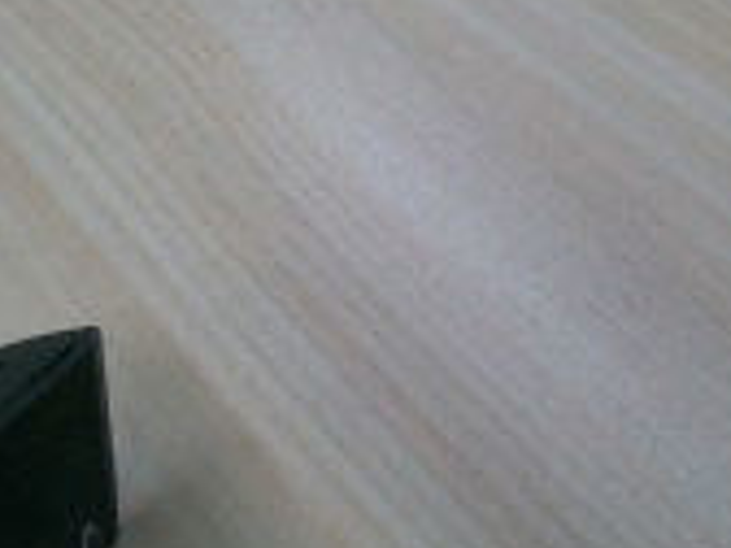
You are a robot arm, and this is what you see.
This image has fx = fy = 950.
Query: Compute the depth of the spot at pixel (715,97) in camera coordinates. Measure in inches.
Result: 4.7 in
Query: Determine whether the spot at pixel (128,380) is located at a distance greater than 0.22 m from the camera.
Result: nope
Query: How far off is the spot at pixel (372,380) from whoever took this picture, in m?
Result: 0.106 m
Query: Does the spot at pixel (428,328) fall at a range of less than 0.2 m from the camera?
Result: yep
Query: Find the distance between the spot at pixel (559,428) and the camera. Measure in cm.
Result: 10.1 cm
